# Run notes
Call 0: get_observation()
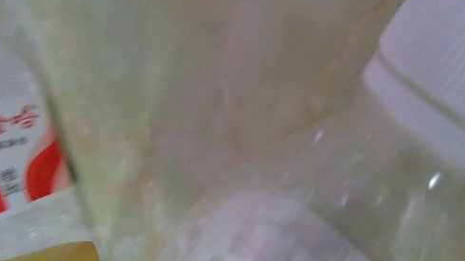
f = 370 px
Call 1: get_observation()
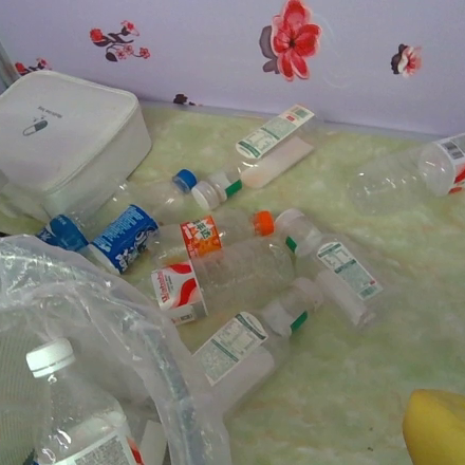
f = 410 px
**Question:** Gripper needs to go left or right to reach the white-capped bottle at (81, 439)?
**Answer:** Measured against the claw, the white-capped bottle at (81, 439) lies left.

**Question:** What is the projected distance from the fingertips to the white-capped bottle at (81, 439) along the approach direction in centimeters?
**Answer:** The axial distance from the jaws to the white-capped bottle at (81, 439) is 12.9cm.

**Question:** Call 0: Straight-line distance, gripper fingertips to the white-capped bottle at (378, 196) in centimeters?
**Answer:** From the end effector fingertips to the white-capped bottle at (378, 196) it is 3.0cm.

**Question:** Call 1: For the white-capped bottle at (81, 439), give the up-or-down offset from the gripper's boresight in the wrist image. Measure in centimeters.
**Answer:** Relative to where the jaws point in the wrist view, the white-capped bottle at (81, 439) is 15.6cm down.

